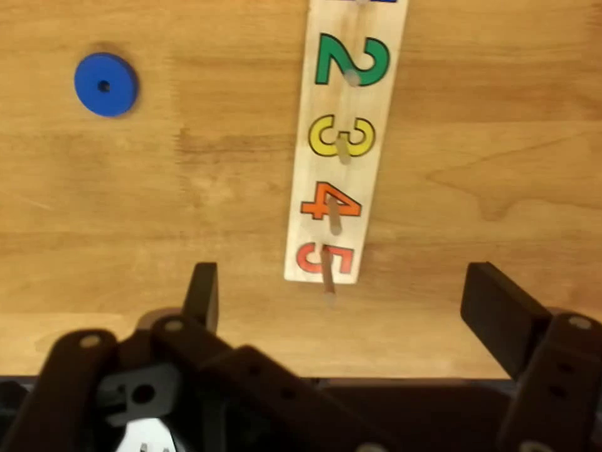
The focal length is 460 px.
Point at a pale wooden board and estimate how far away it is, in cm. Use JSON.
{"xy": [353, 21], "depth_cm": 26.3}
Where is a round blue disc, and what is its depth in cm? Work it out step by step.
Pixel: (105, 79)
Opposite edges: (74, 84), (137, 84)
Apparent size = 137 - 74 = 63 px
True size ≈ 3.9 cm
Depth = focal length · true size / apparent size = 460 · 3.9 / 63 = 28.5 cm
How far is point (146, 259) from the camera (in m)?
0.35
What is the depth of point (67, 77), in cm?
28.8
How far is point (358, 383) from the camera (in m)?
0.40
